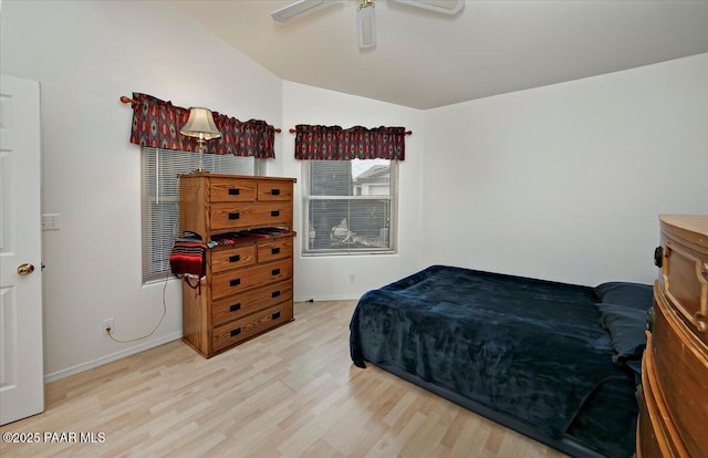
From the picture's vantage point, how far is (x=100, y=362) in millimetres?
2375

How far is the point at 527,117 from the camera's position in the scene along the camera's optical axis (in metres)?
3.27

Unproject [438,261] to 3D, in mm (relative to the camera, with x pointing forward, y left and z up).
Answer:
(4047, -1109, -428)

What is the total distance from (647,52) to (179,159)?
13.2 feet

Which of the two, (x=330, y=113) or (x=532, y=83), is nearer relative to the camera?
(x=532, y=83)

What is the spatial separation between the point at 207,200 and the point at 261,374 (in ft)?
4.61

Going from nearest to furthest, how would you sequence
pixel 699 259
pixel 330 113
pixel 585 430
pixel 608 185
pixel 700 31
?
pixel 699 259 → pixel 585 430 → pixel 700 31 → pixel 608 185 → pixel 330 113

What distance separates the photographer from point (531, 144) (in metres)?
3.27

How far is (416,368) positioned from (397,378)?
0.85 ft

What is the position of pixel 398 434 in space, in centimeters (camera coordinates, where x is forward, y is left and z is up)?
(175, -25, -116)

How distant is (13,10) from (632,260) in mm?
5002

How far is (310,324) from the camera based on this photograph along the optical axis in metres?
3.17

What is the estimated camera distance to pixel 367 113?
12.6ft

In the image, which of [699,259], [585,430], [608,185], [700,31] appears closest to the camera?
[699,259]

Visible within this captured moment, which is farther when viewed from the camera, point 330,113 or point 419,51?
point 330,113

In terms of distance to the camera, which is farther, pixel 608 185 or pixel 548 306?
pixel 608 185

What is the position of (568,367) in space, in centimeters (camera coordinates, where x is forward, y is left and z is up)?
(160, -111, -72)

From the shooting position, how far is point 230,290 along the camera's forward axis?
2.66 meters

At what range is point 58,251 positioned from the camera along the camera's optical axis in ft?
7.08

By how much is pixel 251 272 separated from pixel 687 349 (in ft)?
8.97

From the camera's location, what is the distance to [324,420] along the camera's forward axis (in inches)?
72.2

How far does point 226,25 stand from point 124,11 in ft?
2.49

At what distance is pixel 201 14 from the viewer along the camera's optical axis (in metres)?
2.70
